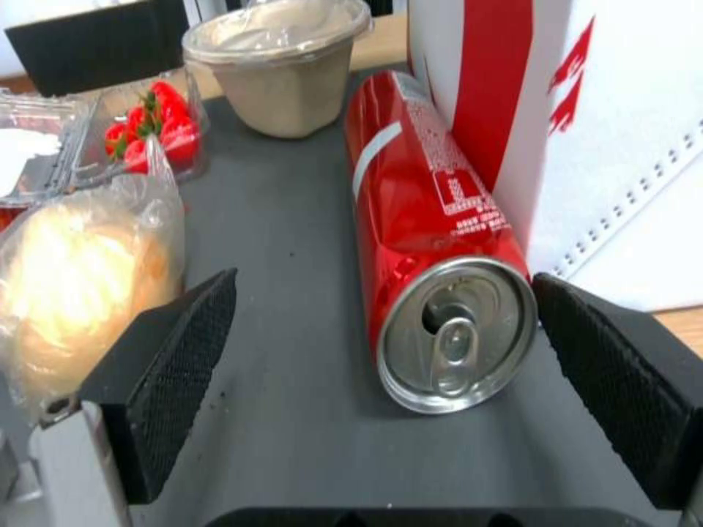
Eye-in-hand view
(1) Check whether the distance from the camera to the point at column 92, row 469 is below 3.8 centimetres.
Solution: no
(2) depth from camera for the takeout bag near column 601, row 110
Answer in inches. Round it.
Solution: 4 inches from the camera.
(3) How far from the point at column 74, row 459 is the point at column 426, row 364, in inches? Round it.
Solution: Just about 4 inches.
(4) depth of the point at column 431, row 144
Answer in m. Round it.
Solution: Estimated at 0.15 metres.
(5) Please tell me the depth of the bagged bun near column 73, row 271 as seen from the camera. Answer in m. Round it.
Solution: The camera is 0.15 metres from the bagged bun near column 73, row 271.
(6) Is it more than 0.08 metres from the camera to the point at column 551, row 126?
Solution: yes
